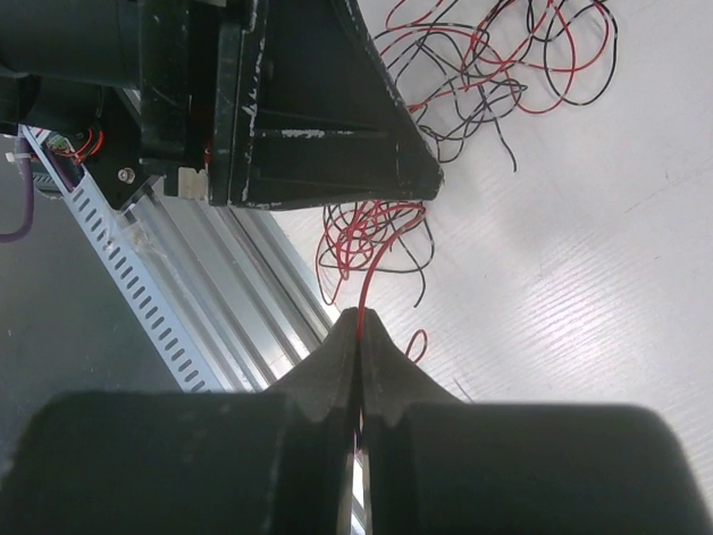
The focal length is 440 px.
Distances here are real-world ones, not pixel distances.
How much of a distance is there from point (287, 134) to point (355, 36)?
35 mm

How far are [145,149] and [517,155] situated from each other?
0.24 meters

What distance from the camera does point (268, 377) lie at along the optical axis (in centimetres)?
36.6

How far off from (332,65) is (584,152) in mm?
217

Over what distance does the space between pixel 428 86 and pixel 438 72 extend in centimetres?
1.2

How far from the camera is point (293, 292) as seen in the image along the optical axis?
35.6 cm

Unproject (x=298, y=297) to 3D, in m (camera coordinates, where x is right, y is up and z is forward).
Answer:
(-0.047, -0.023, 0.355)

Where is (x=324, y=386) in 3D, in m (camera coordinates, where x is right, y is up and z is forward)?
(-0.006, -0.022, 0.083)

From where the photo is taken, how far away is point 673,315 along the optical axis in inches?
10.71

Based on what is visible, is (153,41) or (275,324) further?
(275,324)

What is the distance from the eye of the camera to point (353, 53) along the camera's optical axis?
132 millimetres

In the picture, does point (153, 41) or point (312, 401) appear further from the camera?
point (153, 41)

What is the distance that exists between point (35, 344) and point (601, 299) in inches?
20.36

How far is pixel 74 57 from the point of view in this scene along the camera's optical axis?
12.2 cm

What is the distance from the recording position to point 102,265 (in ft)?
1.37

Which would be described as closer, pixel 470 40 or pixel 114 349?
pixel 470 40

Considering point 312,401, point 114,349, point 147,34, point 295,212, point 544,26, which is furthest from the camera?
point 114,349

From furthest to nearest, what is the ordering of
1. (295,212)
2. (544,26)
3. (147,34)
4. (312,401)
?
(295,212), (544,26), (147,34), (312,401)

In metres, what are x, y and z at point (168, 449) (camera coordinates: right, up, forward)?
(-0.013, -0.013, 0.030)

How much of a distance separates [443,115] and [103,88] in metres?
0.29

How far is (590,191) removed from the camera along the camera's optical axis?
0.927 ft

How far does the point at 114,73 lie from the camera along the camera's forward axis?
0.410ft

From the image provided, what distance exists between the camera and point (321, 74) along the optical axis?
129mm
